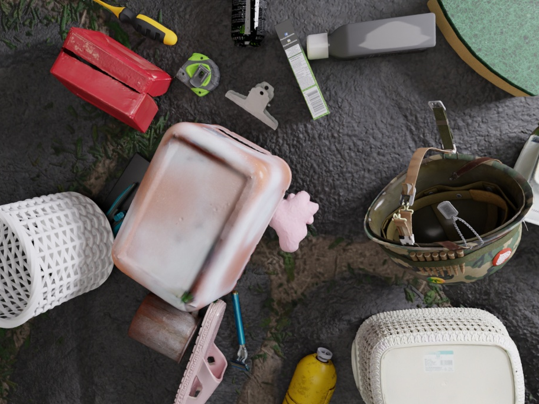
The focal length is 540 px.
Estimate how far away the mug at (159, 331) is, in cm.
95.0
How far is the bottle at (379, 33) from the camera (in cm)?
79.6
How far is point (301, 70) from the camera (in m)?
0.811
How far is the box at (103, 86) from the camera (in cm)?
86.6
